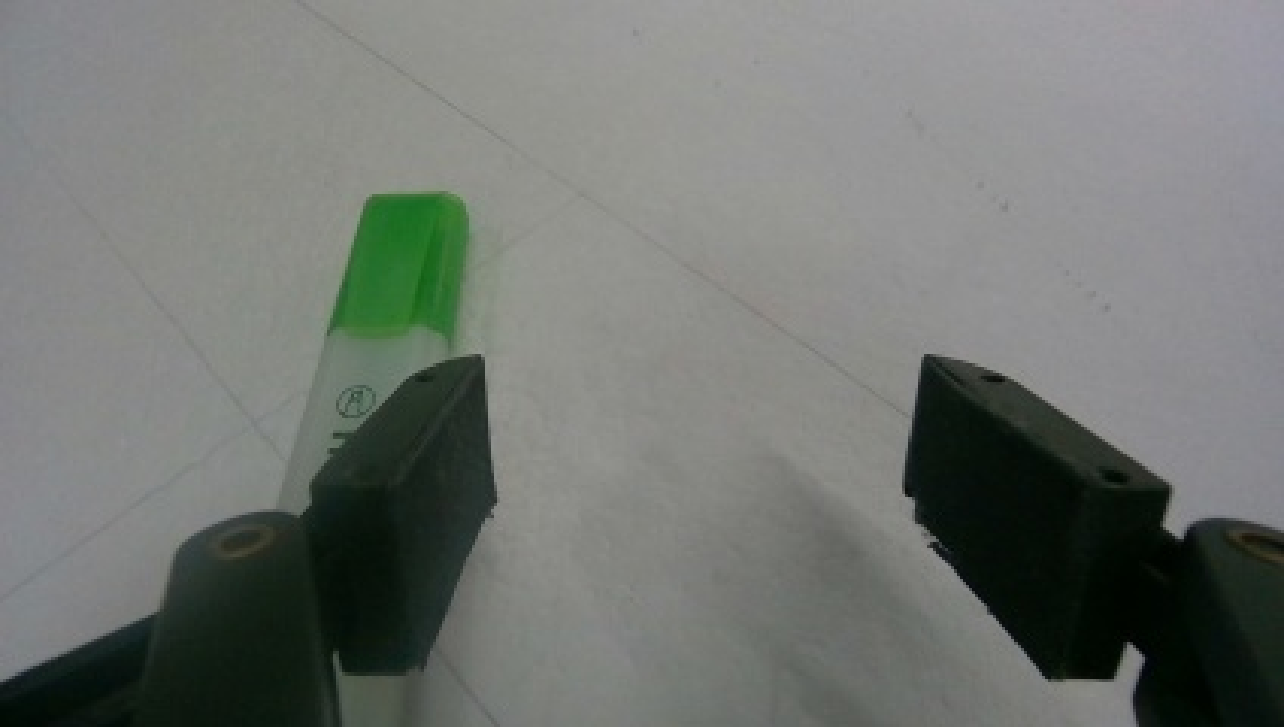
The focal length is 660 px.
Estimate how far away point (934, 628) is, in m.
0.114
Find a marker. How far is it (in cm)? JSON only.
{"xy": [389, 334], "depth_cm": 13.1}
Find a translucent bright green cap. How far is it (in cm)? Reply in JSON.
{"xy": [398, 295], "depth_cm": 13.6}
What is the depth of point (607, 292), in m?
0.155
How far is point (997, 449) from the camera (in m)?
0.077
